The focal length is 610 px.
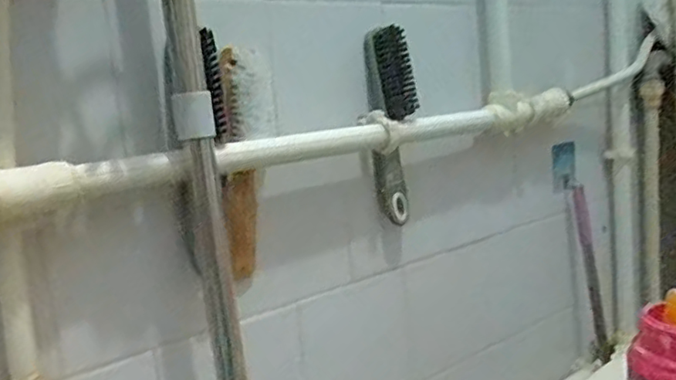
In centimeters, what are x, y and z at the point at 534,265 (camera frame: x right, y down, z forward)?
(29.8, 11.4, 92.1)

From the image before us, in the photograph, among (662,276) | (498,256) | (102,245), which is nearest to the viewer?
(102,245)

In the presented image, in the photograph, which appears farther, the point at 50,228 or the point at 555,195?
the point at 555,195

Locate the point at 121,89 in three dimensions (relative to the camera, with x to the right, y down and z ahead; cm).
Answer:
(-17.8, -8.3, 49.9)

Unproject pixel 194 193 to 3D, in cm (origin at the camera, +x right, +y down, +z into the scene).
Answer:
(-11.3, 0.3, 48.1)

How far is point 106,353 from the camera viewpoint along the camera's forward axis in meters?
0.51

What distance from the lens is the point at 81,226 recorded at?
484mm

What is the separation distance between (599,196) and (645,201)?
6.63 inches

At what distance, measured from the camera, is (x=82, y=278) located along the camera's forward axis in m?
0.49

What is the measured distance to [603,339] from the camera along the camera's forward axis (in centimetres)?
100.4

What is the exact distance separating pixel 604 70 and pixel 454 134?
1.667 feet

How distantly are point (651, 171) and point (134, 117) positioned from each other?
914 millimetres

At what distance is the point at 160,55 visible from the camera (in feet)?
1.67

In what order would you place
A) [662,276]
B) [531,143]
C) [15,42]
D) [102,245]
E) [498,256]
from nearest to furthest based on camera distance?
[15,42] < [102,245] < [531,143] < [498,256] < [662,276]

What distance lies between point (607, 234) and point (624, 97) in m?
0.24

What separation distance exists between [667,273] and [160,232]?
3.266 ft

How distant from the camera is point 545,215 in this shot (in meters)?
0.90

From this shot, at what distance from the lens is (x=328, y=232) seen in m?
0.65

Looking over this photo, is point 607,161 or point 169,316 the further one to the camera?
point 607,161

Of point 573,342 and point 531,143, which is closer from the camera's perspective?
point 531,143

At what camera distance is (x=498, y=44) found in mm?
732

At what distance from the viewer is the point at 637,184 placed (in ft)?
3.46

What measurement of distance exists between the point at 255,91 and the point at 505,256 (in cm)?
51.5
